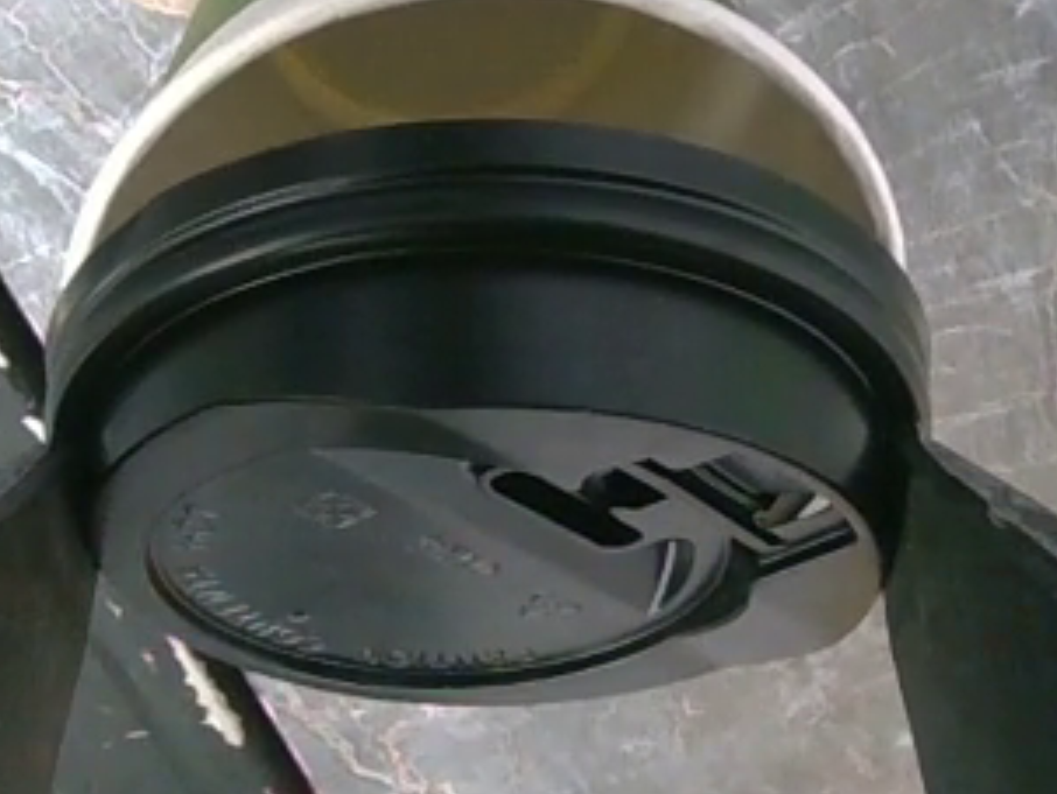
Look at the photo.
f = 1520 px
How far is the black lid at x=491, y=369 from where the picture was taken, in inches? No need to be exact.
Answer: 5 inches
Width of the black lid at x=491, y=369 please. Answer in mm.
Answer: 78 millimeters
